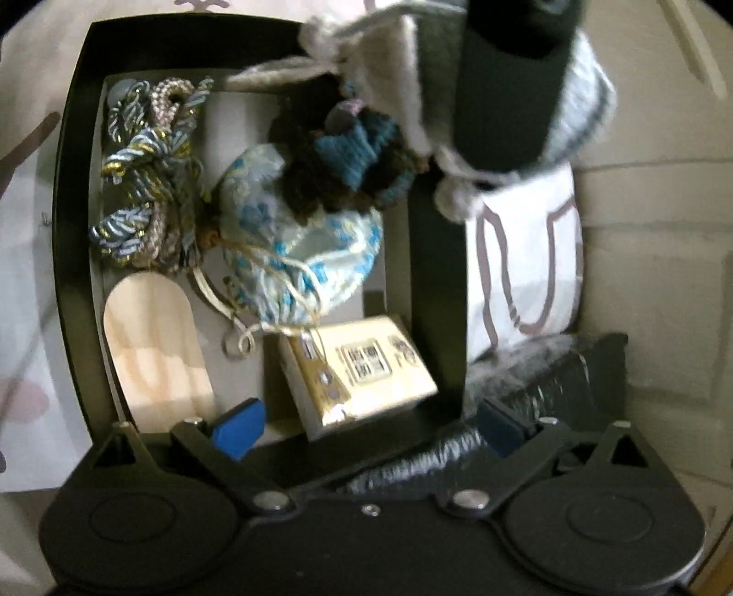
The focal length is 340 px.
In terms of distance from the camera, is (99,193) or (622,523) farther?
(99,193)

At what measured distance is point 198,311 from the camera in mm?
160

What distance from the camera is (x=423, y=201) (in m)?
0.184

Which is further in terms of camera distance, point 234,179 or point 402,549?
point 234,179

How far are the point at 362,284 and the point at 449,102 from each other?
16.1cm

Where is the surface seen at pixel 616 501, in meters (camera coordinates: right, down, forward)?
(0.047, 0.035, 0.046)

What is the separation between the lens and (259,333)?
0.594ft

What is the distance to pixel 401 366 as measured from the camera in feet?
0.638

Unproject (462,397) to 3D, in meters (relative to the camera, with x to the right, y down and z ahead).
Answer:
(0.050, 0.044, 0.183)

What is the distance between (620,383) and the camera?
29.6 cm

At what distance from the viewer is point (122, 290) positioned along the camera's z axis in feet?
0.384

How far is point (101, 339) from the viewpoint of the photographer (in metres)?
0.115

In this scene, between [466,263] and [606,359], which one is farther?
[606,359]

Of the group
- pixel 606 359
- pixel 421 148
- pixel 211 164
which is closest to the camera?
pixel 421 148

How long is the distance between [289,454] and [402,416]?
6.9 cm

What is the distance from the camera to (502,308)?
0.963ft

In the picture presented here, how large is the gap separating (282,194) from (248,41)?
7.8 centimetres

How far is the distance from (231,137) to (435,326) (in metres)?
0.158

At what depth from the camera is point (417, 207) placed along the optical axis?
0.189m

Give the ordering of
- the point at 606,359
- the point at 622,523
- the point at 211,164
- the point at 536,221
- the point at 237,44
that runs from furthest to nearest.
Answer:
1. the point at 536,221
2. the point at 606,359
3. the point at 211,164
4. the point at 237,44
5. the point at 622,523

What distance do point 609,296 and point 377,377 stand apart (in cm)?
32.4

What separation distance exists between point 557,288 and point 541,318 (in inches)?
1.66

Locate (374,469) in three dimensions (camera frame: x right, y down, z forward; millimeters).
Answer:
(1, 75, 158)
